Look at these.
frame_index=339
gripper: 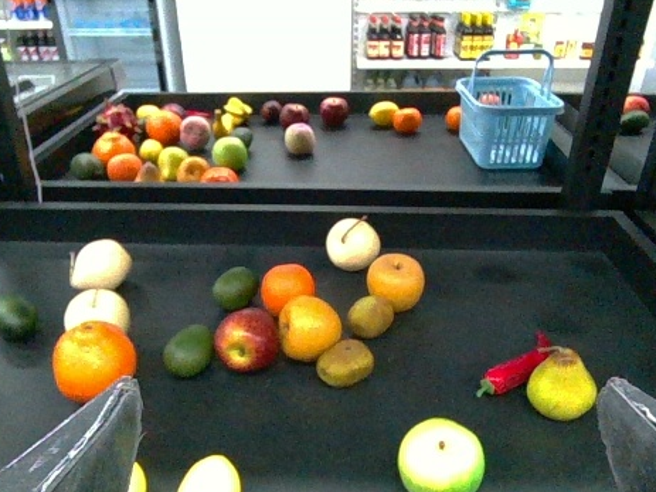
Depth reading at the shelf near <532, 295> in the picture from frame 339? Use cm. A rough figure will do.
88 cm
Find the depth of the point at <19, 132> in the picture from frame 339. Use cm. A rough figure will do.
100 cm
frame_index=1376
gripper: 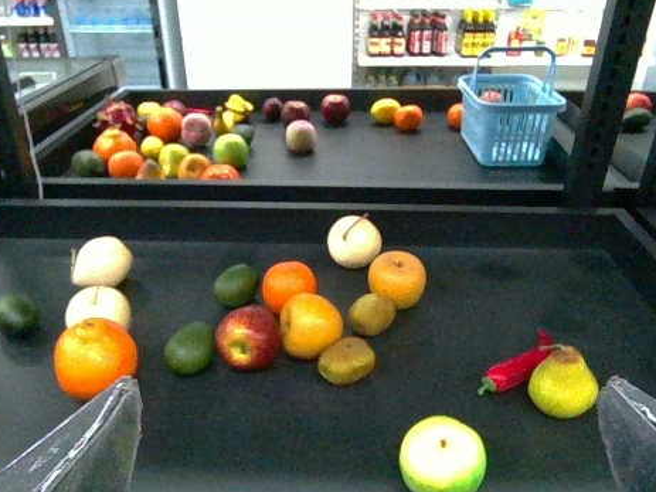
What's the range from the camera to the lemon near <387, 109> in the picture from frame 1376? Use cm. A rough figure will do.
167 cm
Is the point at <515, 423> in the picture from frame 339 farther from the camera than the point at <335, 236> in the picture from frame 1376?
No
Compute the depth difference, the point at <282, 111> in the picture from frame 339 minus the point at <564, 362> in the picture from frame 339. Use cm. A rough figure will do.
101 cm
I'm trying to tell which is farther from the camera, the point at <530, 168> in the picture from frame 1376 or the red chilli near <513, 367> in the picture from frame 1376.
The point at <530, 168> in the picture from frame 1376
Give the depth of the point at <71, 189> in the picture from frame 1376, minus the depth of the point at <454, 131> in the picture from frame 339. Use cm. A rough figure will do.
-54 cm
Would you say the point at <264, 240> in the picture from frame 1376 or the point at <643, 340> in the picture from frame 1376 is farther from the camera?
The point at <264, 240> in the picture from frame 1376
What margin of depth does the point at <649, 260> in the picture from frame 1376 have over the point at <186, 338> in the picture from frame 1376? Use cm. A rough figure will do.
17 cm
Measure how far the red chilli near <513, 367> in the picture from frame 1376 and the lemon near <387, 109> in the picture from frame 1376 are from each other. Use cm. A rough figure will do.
113 cm
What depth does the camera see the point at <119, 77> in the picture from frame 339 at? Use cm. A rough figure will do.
187 cm
